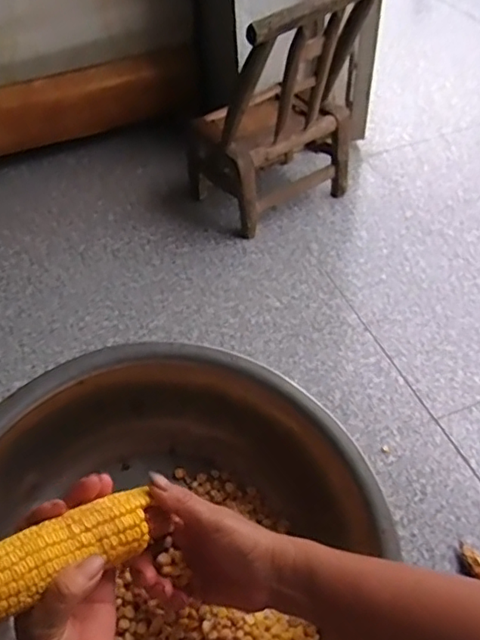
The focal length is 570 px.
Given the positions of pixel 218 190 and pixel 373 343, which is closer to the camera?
pixel 373 343

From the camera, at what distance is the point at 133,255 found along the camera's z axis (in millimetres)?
1310

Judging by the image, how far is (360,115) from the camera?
1.49 m

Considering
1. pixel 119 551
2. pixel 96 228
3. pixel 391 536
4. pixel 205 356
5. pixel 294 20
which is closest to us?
pixel 119 551

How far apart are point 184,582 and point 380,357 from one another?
78.5cm

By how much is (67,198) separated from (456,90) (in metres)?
1.10

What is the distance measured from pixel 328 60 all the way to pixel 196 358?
0.88 m

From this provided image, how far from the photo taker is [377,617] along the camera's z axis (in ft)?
1.16

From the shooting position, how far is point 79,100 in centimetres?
147.6

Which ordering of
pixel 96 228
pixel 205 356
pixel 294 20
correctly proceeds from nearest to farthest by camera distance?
pixel 205 356 < pixel 294 20 < pixel 96 228

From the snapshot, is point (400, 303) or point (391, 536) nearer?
point (391, 536)

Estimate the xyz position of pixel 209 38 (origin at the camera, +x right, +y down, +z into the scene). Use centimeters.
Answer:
(-7.8, -65.5, 143.0)

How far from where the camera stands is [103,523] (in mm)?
349

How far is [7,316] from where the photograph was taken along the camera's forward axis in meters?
1.21

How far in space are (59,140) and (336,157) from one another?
73.1cm

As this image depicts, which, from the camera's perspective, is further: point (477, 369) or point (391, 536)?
point (477, 369)

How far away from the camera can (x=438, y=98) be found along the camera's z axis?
168.2cm

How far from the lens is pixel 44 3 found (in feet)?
4.37

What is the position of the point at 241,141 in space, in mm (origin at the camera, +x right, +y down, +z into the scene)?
(0, -367, 1247)

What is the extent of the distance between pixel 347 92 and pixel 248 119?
265 millimetres

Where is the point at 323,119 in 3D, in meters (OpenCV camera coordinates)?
(0.176, -0.426, 1.303)

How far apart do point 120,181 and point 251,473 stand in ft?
3.83

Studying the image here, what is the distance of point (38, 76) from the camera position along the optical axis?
4.656 feet
